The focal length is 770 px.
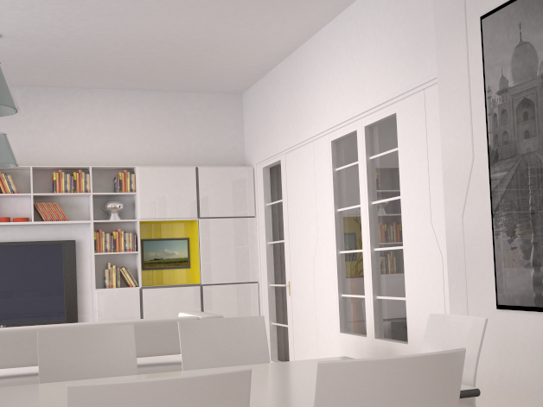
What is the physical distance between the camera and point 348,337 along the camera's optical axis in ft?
23.1

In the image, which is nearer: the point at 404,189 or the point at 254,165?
the point at 404,189

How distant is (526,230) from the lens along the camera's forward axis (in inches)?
167

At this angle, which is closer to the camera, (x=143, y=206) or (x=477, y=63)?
(x=477, y=63)

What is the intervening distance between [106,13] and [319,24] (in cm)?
200

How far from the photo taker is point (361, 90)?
22.0 feet

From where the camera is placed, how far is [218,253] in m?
9.57

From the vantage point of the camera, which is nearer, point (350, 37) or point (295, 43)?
point (350, 37)

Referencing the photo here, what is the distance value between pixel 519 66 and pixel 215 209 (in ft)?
18.9

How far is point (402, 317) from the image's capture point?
613 centimetres

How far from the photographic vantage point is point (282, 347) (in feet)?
31.1

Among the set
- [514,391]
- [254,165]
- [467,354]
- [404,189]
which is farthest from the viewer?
[254,165]

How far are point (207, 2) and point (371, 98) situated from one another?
1643 mm

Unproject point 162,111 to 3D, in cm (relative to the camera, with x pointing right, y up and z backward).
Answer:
(-140, 118, -992)

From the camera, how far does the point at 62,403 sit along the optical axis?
9.32ft

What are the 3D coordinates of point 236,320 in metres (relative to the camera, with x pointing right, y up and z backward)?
(-0.19, -0.63, -4.15)

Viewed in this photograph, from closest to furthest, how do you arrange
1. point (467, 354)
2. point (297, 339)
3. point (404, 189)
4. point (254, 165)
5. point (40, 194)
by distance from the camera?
point (467, 354), point (404, 189), point (297, 339), point (40, 194), point (254, 165)

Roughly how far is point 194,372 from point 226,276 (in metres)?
6.08

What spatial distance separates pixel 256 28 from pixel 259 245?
3.03 meters

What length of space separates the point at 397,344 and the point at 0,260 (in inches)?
200

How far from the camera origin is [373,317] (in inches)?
258

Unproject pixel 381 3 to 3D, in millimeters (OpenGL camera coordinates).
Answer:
(907, 1645, -6329)

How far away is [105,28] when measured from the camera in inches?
288
